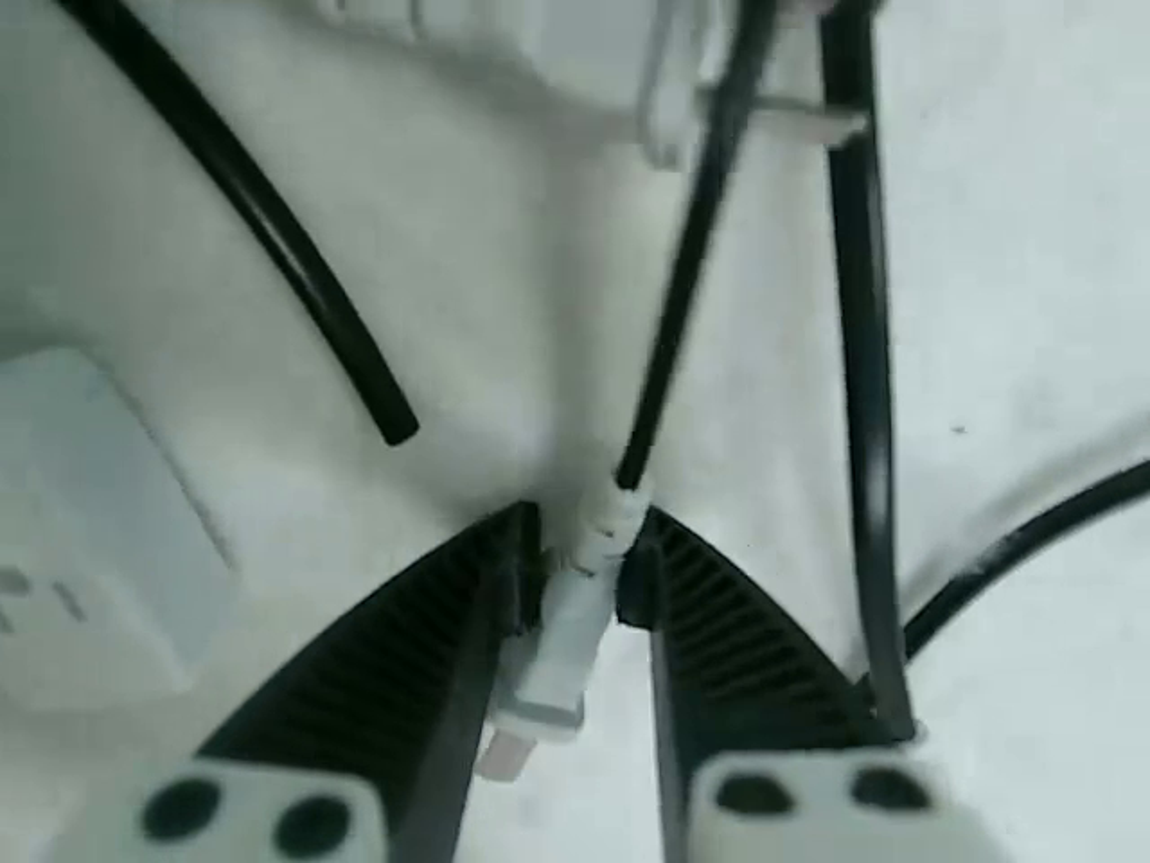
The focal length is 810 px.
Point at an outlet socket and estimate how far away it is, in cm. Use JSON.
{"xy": [81, 542], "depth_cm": 10.1}
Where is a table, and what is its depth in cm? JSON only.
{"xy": [1043, 270], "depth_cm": 9.5}
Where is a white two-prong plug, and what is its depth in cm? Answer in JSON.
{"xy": [559, 653], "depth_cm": 12.2}
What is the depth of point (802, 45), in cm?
8.4
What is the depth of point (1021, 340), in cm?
10.0
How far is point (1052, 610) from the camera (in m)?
0.124
